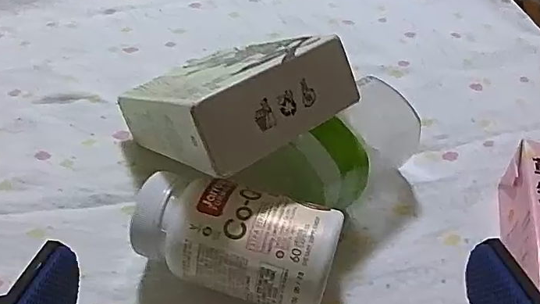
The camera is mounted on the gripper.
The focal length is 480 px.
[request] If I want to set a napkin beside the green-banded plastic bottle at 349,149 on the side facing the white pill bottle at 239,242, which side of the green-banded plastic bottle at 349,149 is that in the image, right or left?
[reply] left
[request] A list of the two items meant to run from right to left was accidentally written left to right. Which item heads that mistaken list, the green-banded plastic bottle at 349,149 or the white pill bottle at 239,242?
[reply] the white pill bottle
